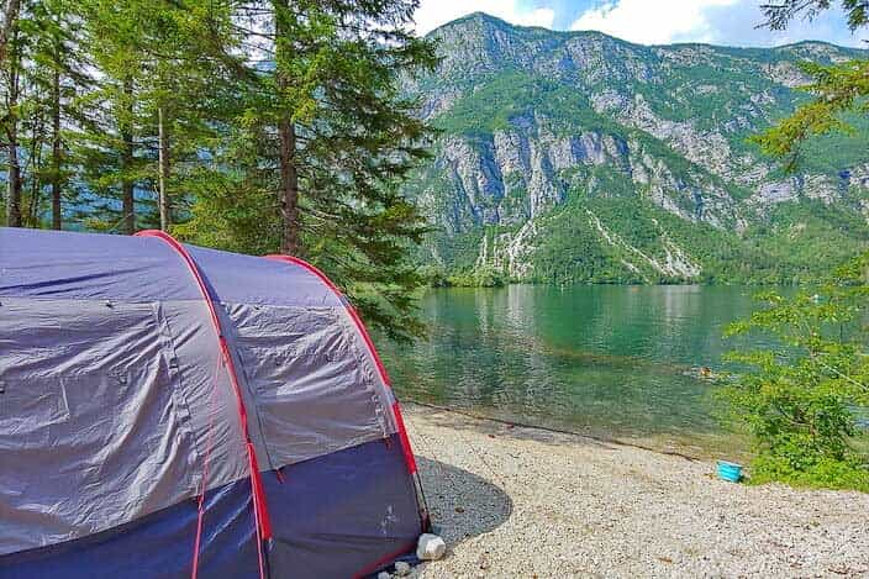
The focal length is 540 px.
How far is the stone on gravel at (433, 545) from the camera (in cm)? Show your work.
Opposite edges: (416, 547), (446, 547)
Actual size ≈ 28.5 cm
Apparent size = 446 - 416 = 30 px
Distance from the camera = focal length * actual size / apparent size = 540 * 28.5 / 30 = 513.0 cm
